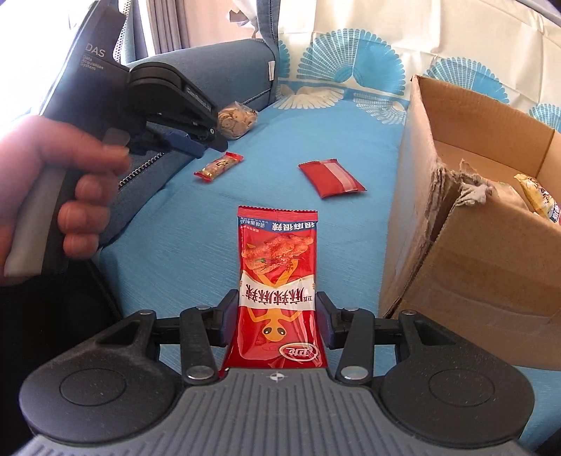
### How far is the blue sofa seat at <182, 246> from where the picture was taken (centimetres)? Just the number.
23.8

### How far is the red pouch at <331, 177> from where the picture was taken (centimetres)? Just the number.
30.1

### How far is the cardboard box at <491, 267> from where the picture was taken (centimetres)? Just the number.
9.6

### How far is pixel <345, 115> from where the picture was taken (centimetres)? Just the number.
48.5

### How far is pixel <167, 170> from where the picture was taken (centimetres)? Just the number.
32.1

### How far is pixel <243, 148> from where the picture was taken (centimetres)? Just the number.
39.1

